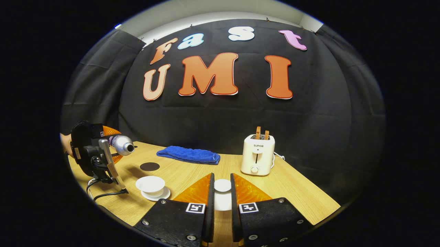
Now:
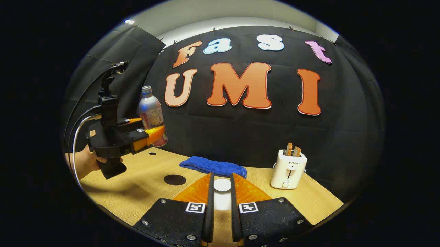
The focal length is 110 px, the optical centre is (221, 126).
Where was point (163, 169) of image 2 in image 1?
[141, 158]
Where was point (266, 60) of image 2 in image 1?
[235, 49]
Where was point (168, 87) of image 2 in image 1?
[146, 83]
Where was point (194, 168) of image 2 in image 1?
[169, 156]
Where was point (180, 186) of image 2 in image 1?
[154, 171]
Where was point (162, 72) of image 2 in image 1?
[141, 70]
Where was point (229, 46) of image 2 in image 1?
[201, 40]
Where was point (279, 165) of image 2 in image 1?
[245, 149]
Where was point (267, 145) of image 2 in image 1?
[238, 130]
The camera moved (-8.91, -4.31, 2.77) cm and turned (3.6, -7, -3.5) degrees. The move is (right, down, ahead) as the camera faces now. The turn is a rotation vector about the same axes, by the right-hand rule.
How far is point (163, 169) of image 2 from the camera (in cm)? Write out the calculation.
Match in image 1: (141, 158)
Lens distortion: too large to triangulate
Estimated depth ≈ 46.0 cm
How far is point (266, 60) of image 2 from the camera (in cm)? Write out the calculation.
Match in image 1: (235, 49)
Lens distortion: too large to triangulate
Estimated depth ≈ 48.9 cm
